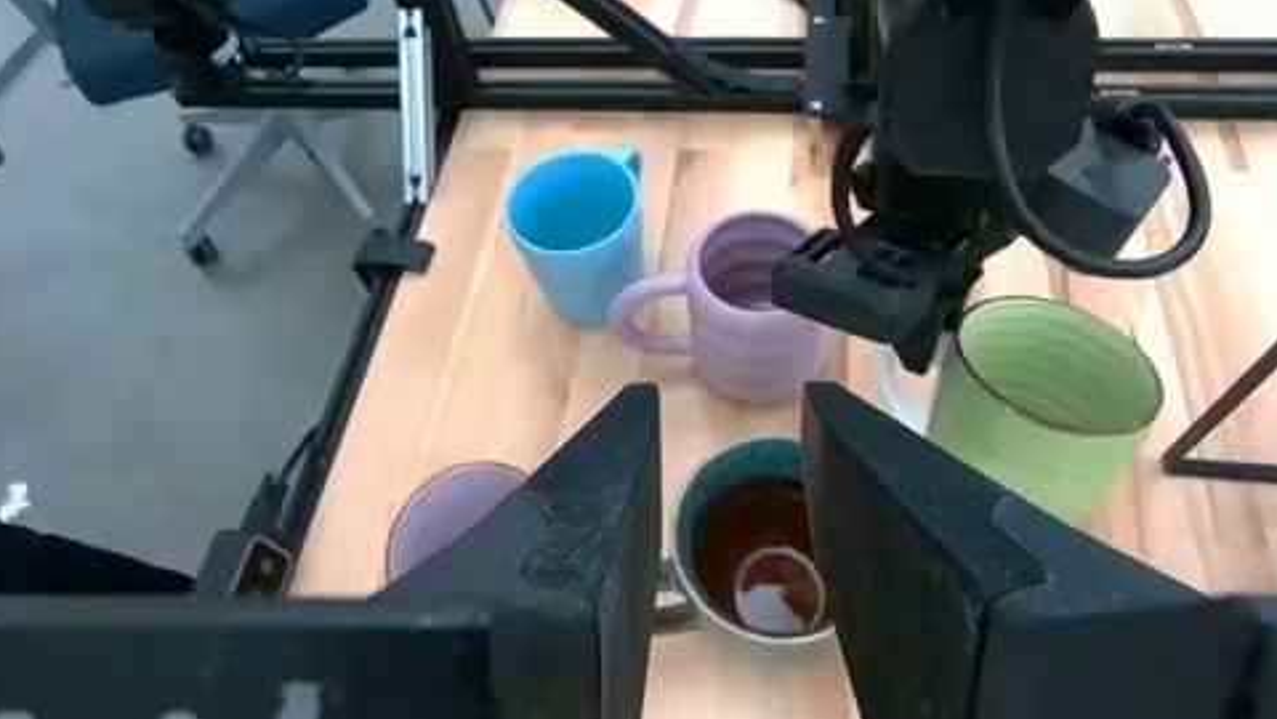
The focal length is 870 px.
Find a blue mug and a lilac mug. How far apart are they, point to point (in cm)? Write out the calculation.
Blue mug: pixel (573, 203), depth ≈ 60.1 cm
Lilac mug: pixel (751, 344), depth ≈ 50.1 cm
Offset in the image plane ≈ 14.4 cm
Depth offset = 60.1 - 50.1 = 10.0 cm
Distance = √(offset in the image plane² + depth offset²) = √(14.4² + 10.0²) = 17.5 cm
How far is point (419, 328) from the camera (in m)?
0.628
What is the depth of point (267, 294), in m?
1.731
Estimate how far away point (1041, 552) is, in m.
0.064
